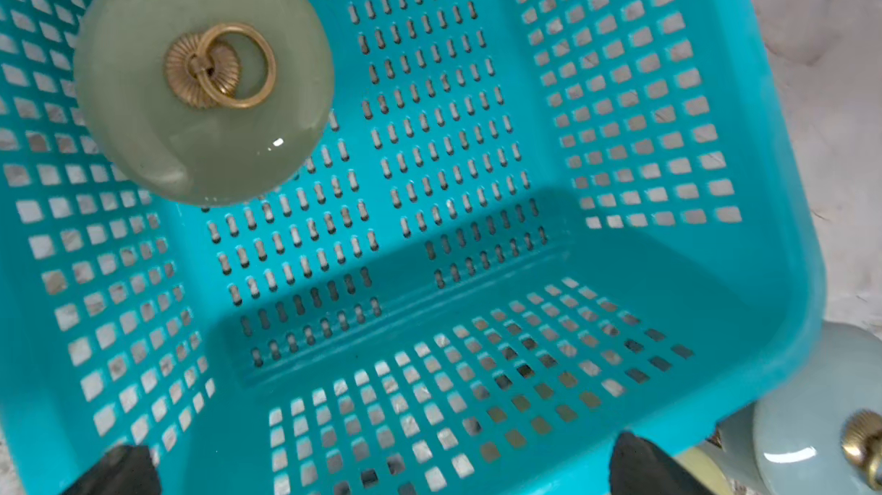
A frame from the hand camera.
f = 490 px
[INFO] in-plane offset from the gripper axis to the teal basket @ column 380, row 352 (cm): 0.2 to the left and 8.7 down
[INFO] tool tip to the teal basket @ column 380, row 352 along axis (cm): 11.8
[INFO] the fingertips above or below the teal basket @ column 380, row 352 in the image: below
